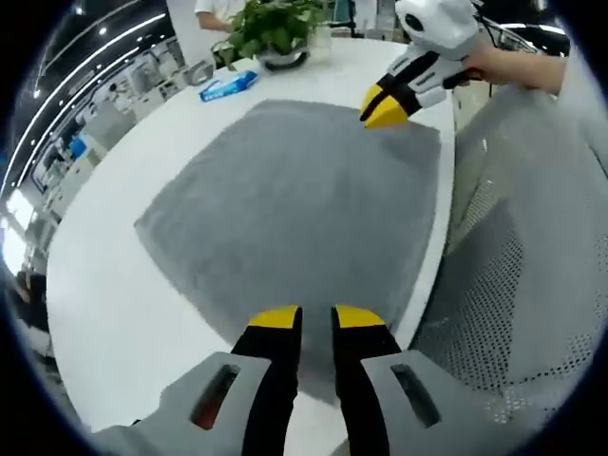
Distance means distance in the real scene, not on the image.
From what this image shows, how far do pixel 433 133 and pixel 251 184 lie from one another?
285 millimetres

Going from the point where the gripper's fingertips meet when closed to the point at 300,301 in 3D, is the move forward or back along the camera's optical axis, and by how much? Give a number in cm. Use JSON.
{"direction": "forward", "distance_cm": 2.9}

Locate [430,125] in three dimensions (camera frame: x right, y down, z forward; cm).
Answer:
(20.2, -16.0, 26.9)

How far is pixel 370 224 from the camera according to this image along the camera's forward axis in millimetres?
184

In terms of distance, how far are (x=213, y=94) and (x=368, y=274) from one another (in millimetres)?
615

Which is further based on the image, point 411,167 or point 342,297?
point 411,167

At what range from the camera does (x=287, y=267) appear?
0.559 feet

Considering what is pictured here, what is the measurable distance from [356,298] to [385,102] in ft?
0.64

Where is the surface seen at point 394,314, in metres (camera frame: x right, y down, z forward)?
(0.067, 0.076, 0.140)

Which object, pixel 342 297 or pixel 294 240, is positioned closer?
pixel 342 297

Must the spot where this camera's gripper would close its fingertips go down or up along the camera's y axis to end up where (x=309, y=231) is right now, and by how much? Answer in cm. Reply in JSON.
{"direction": "up", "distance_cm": 4.1}

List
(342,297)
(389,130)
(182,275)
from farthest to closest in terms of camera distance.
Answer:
(389,130) > (182,275) > (342,297)

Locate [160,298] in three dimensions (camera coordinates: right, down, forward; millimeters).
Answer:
(-164, 84, 160)

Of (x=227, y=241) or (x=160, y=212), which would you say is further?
(x=160, y=212)

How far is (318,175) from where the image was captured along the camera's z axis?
0.23 metres

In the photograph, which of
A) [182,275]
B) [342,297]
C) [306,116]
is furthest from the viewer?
[306,116]

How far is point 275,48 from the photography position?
42.1 cm

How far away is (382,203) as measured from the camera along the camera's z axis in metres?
0.19

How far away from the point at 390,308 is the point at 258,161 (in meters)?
0.23

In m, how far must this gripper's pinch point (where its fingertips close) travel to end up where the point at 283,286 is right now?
0.04

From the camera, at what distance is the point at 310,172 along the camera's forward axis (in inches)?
9.06

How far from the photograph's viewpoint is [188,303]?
157 mm

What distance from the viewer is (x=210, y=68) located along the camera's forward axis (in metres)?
0.68

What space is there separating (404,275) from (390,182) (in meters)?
0.10

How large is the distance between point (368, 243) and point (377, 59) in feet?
2.58

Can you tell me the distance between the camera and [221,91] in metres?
0.45

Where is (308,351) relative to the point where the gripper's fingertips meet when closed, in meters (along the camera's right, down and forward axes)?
(0.000, 0.049, 0.005)
